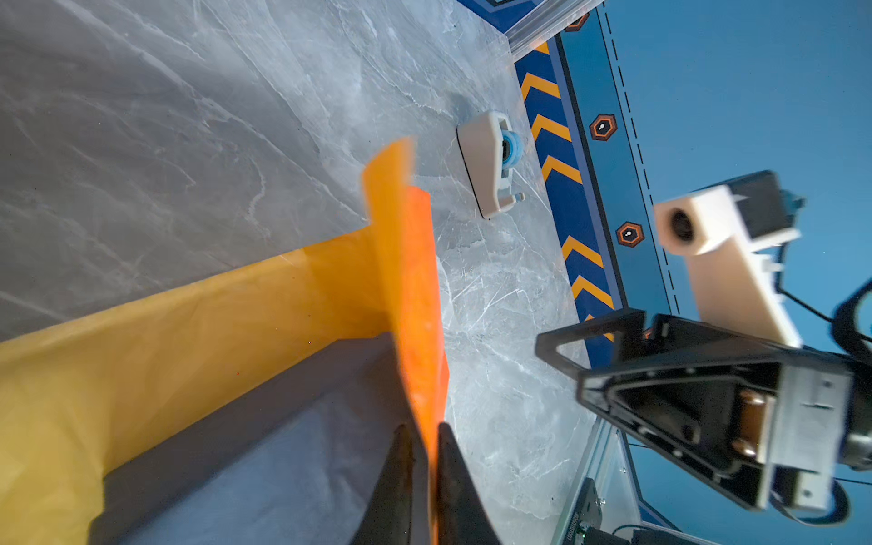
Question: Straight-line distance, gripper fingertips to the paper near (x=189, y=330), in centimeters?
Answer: 14.4 centimetres

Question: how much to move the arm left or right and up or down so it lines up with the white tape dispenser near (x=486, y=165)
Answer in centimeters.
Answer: Right 8.1 centimetres; up 2.4 centimetres

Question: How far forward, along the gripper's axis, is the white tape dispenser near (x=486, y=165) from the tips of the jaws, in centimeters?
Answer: 32.9 centimetres

